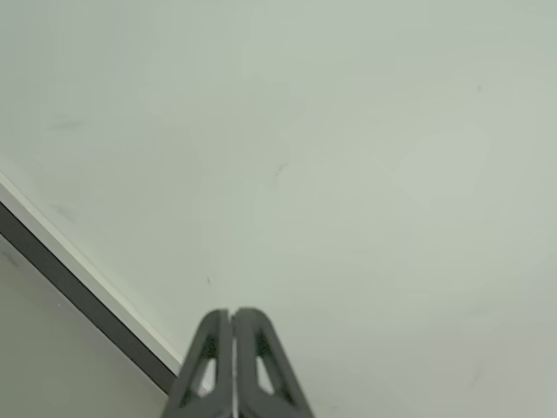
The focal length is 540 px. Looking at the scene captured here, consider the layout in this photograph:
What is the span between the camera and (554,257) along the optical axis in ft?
2.322

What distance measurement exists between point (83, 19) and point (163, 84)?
0.367ft

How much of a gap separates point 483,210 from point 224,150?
1.063 feet

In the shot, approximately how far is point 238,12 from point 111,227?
317 millimetres

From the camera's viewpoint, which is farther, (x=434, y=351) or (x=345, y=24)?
(x=434, y=351)

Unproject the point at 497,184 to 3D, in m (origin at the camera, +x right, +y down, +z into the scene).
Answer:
(0.259, -0.027, 0.672)

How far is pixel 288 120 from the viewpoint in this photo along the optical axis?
0.649m

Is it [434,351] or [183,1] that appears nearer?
[183,1]

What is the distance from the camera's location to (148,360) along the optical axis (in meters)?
0.805

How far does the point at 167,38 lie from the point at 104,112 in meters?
0.118

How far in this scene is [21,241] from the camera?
2.376ft

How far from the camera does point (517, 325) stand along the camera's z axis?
752mm

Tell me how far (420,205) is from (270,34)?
0.271 metres

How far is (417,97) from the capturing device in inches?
24.96

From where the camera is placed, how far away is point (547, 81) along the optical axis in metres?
0.623

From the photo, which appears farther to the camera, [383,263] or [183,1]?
[383,263]

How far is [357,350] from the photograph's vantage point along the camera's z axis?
2.565ft

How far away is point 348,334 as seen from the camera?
771 mm

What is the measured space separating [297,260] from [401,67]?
0.878 ft

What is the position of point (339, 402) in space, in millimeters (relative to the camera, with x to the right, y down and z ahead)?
(99, 305, 826)

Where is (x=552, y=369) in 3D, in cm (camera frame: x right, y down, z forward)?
(39.3, 23.1, 78.0)
